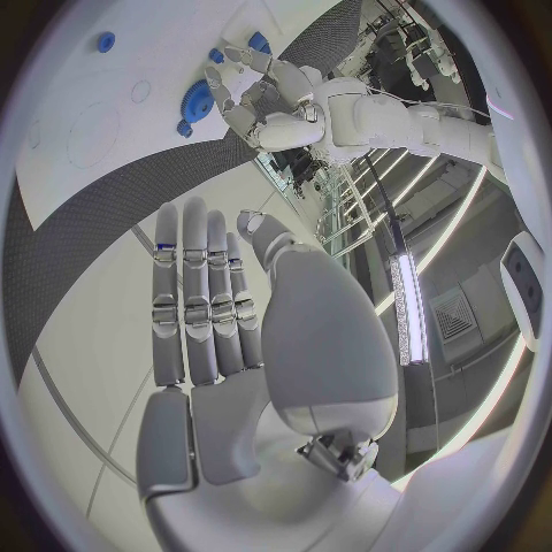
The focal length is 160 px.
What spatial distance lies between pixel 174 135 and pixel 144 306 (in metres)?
0.971

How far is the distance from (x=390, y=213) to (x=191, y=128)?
0.744 m

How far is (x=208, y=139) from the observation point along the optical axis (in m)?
0.274

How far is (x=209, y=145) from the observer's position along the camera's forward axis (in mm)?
296

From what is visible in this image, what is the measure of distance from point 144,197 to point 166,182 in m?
0.055

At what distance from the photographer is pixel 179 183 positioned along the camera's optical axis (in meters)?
0.308

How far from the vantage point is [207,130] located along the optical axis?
0.801 feet

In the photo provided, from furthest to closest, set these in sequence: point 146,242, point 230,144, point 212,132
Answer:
point 146,242 → point 230,144 → point 212,132

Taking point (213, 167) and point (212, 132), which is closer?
point (212, 132)

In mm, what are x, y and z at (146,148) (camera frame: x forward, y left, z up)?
(151, 179, 146)

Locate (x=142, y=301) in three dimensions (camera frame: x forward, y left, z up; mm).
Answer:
(789, 830, -137)

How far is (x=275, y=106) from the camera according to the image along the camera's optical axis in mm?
364

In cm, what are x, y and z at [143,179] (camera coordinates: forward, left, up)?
(18.9, 21.5, 12.9)

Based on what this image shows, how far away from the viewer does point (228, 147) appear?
1.255ft

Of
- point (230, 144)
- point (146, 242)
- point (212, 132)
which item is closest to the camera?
point (212, 132)

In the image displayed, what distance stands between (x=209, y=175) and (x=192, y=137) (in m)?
0.213

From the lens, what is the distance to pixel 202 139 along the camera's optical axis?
0.257 m

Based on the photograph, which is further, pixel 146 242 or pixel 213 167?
pixel 146 242

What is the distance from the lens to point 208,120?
22.0cm

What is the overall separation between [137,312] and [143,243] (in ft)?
1.177

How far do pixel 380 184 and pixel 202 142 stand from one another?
683 millimetres

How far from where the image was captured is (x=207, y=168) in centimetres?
37.5
